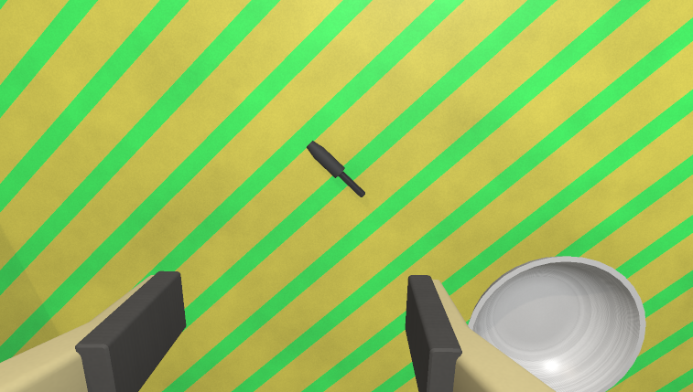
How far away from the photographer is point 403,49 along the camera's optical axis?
0.649ft

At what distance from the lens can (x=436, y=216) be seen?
8.65 inches

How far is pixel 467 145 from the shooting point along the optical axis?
0.685ft

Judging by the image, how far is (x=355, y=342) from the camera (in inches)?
9.57

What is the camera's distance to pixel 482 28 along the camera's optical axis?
19.4cm

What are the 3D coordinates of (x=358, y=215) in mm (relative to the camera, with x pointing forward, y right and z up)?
(222, 7, -11)

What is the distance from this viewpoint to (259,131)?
21.2 cm

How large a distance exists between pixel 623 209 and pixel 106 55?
29.2cm

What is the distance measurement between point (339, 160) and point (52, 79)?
156mm

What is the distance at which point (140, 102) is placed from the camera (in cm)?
21.1

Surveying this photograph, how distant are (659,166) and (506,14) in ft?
0.39

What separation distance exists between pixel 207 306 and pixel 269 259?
1.98 inches

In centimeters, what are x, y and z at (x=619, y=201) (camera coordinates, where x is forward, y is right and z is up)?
(21.3, 15.4, -0.3)

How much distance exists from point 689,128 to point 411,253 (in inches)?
6.42

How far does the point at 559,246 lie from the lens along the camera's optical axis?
22.1 cm

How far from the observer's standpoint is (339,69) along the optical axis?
0.662ft

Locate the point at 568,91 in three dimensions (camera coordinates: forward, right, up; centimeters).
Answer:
(19.9, 11.6, 5.4)

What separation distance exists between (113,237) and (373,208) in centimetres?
15.3
